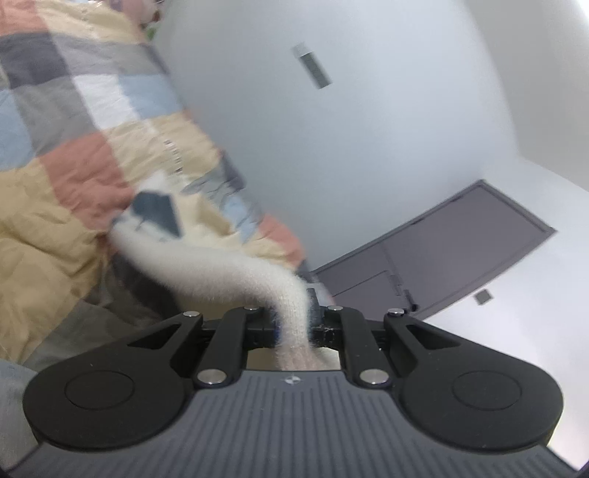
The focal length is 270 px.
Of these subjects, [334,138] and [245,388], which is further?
[334,138]

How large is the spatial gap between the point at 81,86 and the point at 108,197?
311 mm

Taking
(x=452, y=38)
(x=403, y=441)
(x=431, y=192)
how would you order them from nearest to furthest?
(x=403, y=441) → (x=452, y=38) → (x=431, y=192)

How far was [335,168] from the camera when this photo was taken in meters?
2.04

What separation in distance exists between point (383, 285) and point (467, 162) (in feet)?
4.21

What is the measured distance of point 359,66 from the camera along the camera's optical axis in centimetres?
165.3

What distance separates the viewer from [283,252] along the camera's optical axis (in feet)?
3.47

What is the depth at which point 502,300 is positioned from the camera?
115.6 centimetres

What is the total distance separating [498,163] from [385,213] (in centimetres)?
121.7

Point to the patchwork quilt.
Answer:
(55, 220)

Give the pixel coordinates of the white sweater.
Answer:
[235, 268]

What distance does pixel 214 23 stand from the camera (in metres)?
1.49

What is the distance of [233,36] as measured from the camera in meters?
1.54

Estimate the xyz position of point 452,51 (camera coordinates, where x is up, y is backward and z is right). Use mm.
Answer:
(1392, -1526, 1226)

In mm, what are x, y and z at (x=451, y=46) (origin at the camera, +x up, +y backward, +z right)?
(1429, -1507, 1220)

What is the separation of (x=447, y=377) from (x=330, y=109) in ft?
6.54

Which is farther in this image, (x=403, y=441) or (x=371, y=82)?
(x=371, y=82)

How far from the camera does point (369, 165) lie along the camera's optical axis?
2.02 meters

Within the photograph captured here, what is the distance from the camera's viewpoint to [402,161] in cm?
200.0
